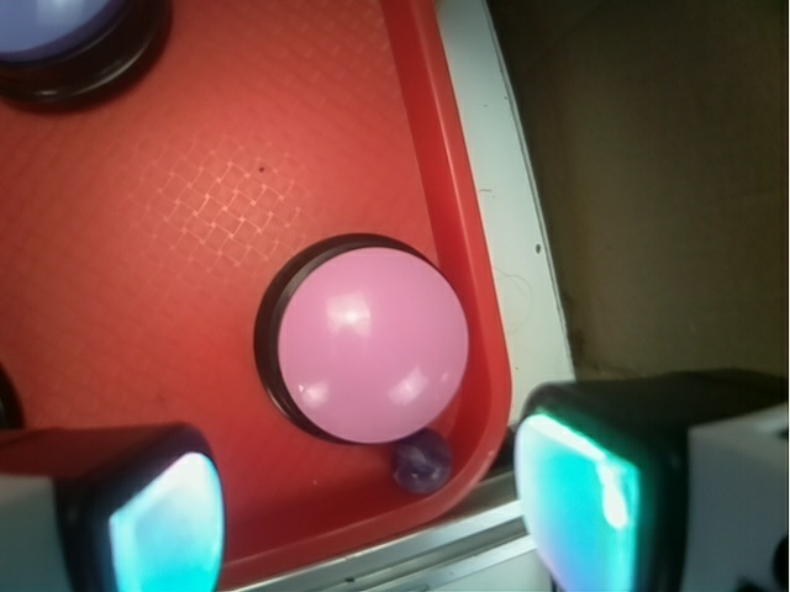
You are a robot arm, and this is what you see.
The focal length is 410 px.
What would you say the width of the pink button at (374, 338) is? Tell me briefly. I'd say 2.8 inches.
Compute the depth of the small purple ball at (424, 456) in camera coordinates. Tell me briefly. Its depth is about 6.4 inches.
